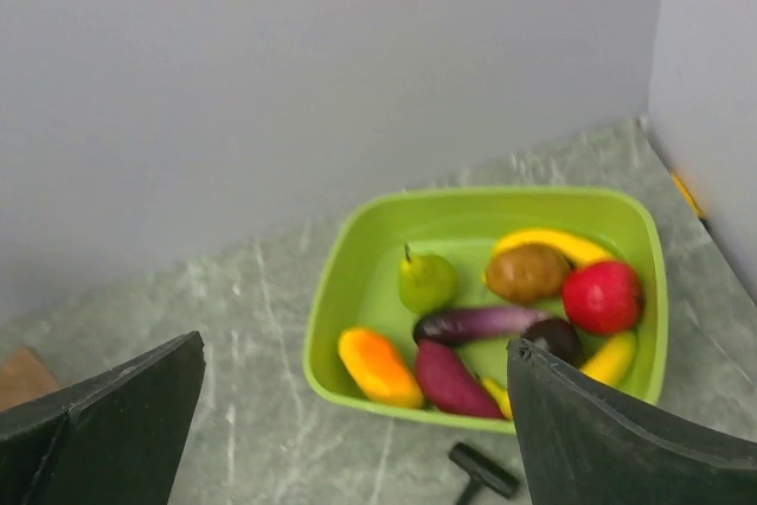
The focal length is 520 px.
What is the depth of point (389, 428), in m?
0.57
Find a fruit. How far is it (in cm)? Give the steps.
Position in the image: (603, 291)
Edges: (565, 311), (641, 286)
Size in the image = √((641 - 565)² + (311 - 286)²) = 80 px
Physical size ≈ 7.5 cm
Distance from the camera = focal length × physical size / size in the image = 520 × 7.5 / 80 = 48.8 cm
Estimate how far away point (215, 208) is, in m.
0.75
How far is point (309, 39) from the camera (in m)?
0.56
